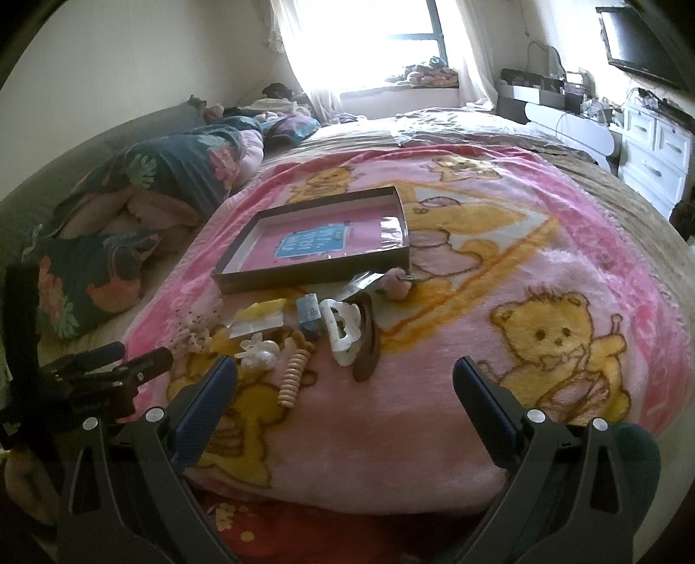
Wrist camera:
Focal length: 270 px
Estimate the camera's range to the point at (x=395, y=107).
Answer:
236.0 cm
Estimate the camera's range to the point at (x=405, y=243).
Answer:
35.1 cm
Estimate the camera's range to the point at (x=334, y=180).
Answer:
68.8 cm
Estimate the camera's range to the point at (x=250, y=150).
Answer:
90.0 cm
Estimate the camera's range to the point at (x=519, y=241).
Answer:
34.7 cm
